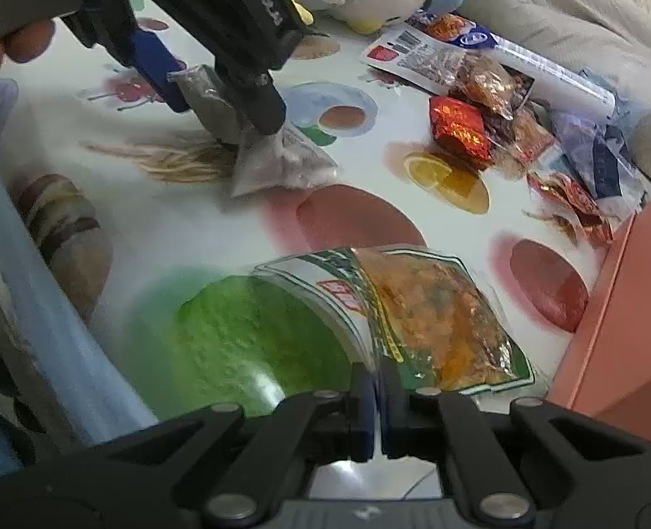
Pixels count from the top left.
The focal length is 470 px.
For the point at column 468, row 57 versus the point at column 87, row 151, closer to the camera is the point at column 87, row 151.
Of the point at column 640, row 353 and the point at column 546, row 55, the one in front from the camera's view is the point at column 640, row 353.
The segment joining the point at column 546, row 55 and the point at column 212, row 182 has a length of 24.1 in.
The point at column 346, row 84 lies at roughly 15.3 in from the camera.
